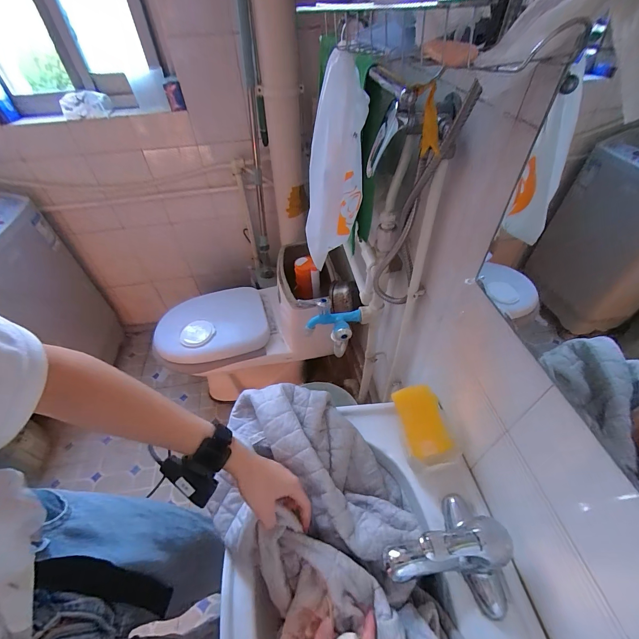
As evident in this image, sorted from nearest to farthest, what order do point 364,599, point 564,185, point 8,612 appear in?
point 8,612 < point 364,599 < point 564,185

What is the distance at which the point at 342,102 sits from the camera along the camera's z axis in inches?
15.45

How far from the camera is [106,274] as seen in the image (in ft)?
4.831

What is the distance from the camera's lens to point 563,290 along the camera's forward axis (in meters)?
1.710

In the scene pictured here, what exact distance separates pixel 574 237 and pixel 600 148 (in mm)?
427

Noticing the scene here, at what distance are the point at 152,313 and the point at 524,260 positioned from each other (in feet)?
6.946

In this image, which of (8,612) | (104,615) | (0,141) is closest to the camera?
(8,612)

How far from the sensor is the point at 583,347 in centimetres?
56.9

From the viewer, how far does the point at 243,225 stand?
4.537ft

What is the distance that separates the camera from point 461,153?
412 mm

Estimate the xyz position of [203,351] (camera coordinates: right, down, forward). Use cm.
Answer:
(-40.7, 11.3, 110.1)

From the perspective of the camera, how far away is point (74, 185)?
1.192 meters

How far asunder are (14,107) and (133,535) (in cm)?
141.9

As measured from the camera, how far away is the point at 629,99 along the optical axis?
1.197 meters

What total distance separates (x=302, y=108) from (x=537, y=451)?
117.3 cm

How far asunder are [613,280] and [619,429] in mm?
1453

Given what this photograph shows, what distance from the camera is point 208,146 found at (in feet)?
3.871

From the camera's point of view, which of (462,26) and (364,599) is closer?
(462,26)

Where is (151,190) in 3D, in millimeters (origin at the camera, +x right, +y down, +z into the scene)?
(-674, -515, 1251)

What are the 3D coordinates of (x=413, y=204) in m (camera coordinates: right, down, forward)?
(0.146, -0.178, 0.491)

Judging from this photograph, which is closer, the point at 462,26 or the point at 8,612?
the point at 8,612

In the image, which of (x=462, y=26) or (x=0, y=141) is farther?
(x=0, y=141)

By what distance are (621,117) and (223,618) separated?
6.400 ft
